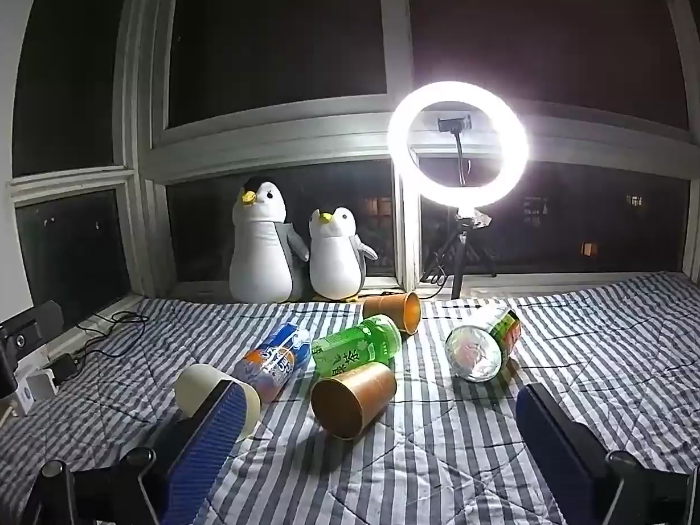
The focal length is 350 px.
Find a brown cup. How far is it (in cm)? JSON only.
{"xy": [347, 401], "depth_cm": 36.5}
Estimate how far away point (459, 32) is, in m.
0.655
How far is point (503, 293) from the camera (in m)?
0.780
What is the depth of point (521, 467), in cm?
29.6
